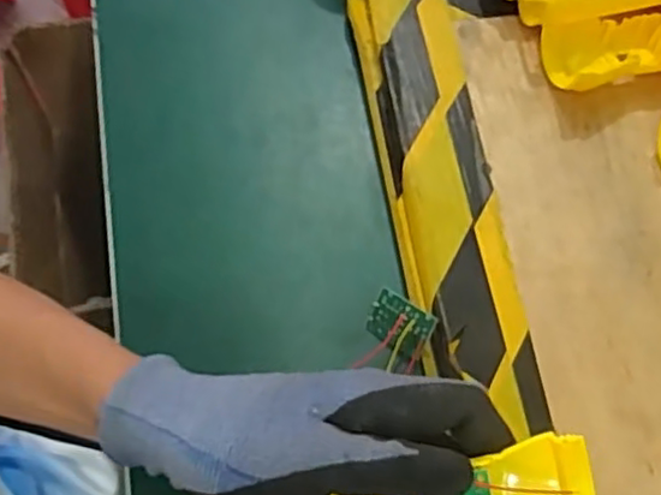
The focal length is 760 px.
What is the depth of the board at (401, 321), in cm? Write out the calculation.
Opposite edges: (371, 304), (429, 341)
True size ≈ 3.6 cm
Size in the image = √((429 - 371)² + (341 - 304)²) = 69 px
Distance from the camera = focal length × true size / size in the image = 760 × 3.6 / 69 = 39.7 cm
